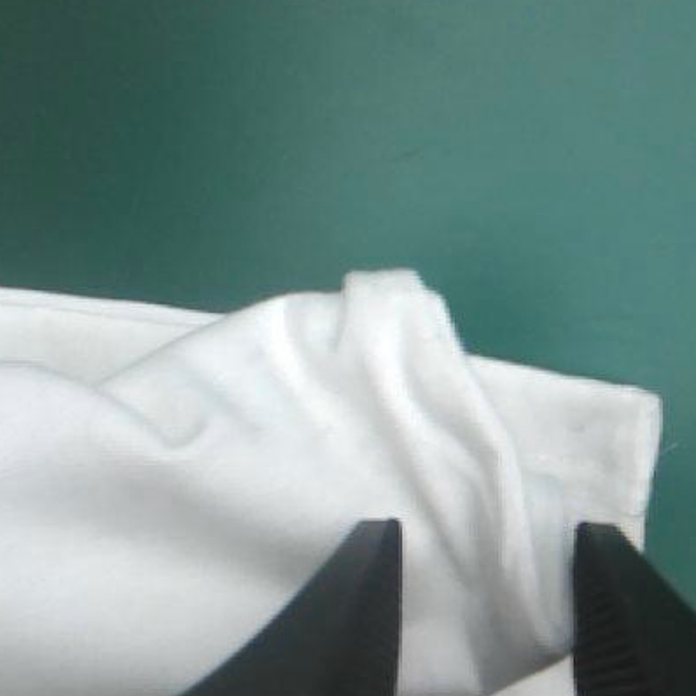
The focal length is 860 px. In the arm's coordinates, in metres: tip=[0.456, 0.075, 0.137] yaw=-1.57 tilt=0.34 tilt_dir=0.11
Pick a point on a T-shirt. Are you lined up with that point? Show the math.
T-shirt: pixel (97, 504)
Where the gripper would land: (486, 583)
Gap right in the image ≈ -0.056 m
Gap up in the image ≈ 0.010 m
Image right, in the arm's axes = (cos(yaw), sin(yaw)) = (cos(-1.57), sin(-1.57)) = (0.001, -1.000)
Image up, in the arm's axes = (-sin(yaw), cos(yaw)) = (1.000, 0.001)
Move = gap right · image right + gap up · image up = -0.056 · (0.001, -1.000) + 0.010 · (1.000, 0.001) = (0.010, 0.056) m
Goal = tip + move = (0.456, 0.075) + (0.010, 0.056) = (0.466, 0.131) m
Distance to move = √(0.010² + 0.056²) = 0.057 m
Lined up (within 0.02 m)? 0.057 ≥ 0.02, so no
